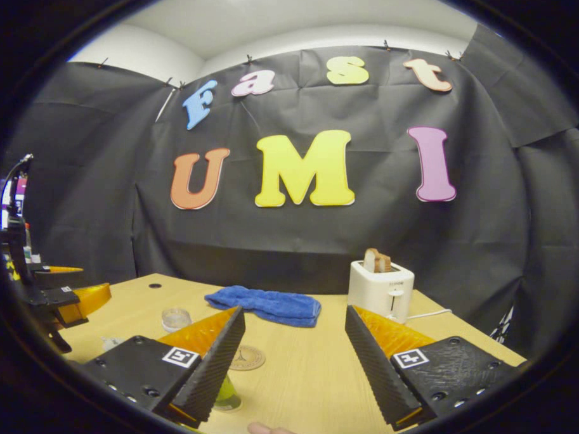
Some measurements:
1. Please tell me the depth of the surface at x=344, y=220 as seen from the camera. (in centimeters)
61.7 cm.
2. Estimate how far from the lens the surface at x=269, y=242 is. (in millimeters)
684 mm.
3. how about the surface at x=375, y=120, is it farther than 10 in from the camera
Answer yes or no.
Yes.
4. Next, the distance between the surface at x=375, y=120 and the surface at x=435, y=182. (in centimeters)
33.5 cm.
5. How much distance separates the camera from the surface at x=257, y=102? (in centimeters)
80.7 cm.
